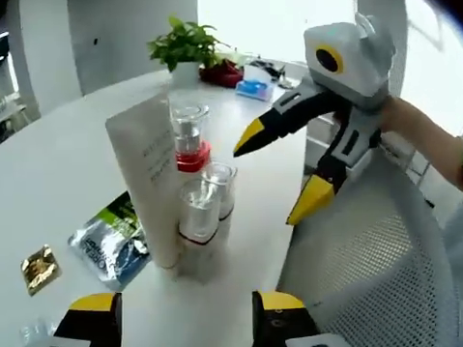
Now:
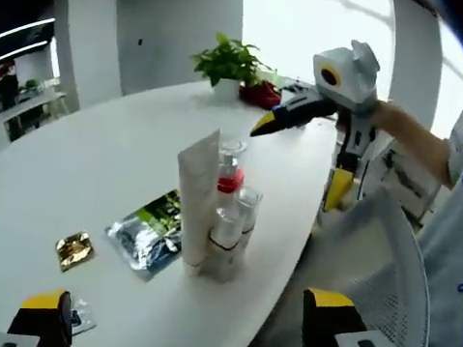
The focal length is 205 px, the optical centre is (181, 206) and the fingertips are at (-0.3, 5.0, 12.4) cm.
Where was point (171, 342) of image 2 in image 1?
out of view
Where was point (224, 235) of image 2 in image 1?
[197, 226]
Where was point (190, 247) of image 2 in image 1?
[158, 246]
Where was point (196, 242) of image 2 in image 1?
[163, 238]
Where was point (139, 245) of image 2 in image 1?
[105, 253]
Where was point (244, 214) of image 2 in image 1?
[217, 195]
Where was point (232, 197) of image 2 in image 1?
[199, 177]
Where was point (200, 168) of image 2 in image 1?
[146, 140]
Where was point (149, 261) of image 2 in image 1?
[118, 269]
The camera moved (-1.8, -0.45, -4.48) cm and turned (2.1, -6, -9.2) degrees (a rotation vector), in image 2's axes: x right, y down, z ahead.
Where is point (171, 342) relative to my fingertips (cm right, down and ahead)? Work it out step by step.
Match in image 1: out of view, so can't triangulate
Depth by eye ≈ 19.9 cm
Right of the camera ≈ -1.1 cm
Down from the camera ≈ 15.7 cm
From the fingertips = (right, down, depth) − fingertips = (-1.1, 15.7, 19.9) − (-0.3, 5.0, 12.4) = (-0.8, 10.7, 7.5) cm
Would closing now pinch that exact spot? no
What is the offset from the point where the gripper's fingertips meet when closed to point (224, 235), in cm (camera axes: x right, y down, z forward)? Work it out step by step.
Match in image 1: (197, 226)
Lens distortion: too large to triangulate
Depth by eye ≈ 19.4 cm
Right of the camera = (x − centre x) × depth / focal length = (224 − 181) × 19.4 / 205 = 4.1 cm
Down from the camera = (y − centre y) × depth / focal length = (235 − 206) × 19.4 / 205 = 2.7 cm
From the fingertips = (right, down, depth) − fingertips = (4.1, 2.7, 19.4) − (-0.3, 5.0, 12.4) = (4.4, -2.3, 7.0) cm
Would closing now pinch that exact spot? no
